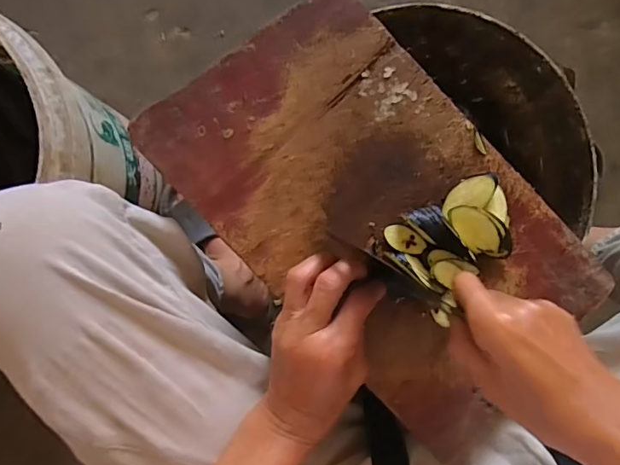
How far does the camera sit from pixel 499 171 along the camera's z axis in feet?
1.256

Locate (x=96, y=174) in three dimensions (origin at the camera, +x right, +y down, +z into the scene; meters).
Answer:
(-0.214, -0.060, 0.527)

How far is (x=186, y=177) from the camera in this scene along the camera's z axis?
0.388 meters

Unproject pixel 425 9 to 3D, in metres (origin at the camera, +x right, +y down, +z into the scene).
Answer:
(0.101, -0.194, 0.406)

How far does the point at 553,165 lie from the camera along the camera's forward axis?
1.494 feet

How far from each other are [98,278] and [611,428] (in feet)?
1.043

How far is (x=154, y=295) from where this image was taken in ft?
1.152

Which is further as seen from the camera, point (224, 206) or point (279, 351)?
point (224, 206)

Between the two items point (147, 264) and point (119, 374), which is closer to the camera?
point (119, 374)

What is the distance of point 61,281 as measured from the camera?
31.3cm

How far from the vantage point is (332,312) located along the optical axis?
33.4cm

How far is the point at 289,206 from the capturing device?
38.9 cm

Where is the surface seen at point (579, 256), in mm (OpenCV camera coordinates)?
(229, 21, 382)

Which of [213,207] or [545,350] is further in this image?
[213,207]

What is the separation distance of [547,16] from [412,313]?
57.7 centimetres

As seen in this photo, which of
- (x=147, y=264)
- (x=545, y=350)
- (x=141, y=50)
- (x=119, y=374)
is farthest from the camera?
(x=141, y=50)

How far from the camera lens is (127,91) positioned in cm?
76.7

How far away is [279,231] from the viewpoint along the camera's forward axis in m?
0.389

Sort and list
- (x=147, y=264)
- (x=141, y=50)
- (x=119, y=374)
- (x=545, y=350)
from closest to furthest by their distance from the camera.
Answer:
(x=545, y=350)
(x=119, y=374)
(x=147, y=264)
(x=141, y=50)

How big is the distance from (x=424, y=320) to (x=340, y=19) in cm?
25.3

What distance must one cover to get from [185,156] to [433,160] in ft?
0.645

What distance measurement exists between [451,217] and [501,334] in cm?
11.6

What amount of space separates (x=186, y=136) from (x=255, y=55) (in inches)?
3.29
